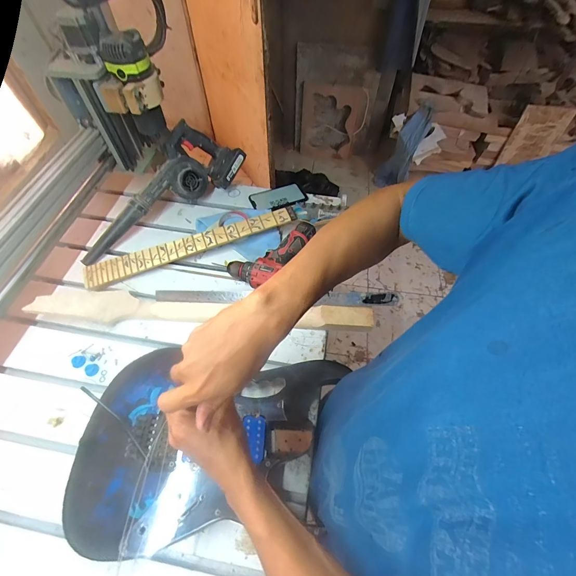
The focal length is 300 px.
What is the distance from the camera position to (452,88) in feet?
5.910

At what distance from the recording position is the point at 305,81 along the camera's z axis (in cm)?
182.9

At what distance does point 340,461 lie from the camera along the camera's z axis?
1.196ft

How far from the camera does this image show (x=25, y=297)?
26.10 inches

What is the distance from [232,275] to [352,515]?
51.3cm

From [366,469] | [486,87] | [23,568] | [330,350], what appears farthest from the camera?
[486,87]

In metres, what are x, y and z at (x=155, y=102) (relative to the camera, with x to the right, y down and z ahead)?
(-0.272, -0.382, 0.622)

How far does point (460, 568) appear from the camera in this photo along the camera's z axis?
179 millimetres

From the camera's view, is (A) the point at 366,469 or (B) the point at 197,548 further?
(B) the point at 197,548

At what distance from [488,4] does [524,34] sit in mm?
521

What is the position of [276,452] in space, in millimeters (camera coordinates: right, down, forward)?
(-18, 269, 496)

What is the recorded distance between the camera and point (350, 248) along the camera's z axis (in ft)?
1.113

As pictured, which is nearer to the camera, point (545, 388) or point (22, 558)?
point (545, 388)

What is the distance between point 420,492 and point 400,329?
1.360 m

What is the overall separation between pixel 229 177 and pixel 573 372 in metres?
0.810

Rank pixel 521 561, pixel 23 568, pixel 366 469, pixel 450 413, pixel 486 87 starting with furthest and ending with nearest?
1. pixel 486 87
2. pixel 23 568
3. pixel 366 469
4. pixel 450 413
5. pixel 521 561

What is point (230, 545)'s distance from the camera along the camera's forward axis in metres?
0.461

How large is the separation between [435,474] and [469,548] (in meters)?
0.043

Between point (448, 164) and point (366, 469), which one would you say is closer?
point (366, 469)

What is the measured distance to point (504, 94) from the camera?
5.919 feet

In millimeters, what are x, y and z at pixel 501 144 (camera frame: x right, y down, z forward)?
(1269, -849, 1797)

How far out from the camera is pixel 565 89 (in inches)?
67.95

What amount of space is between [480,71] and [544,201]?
7.077 ft
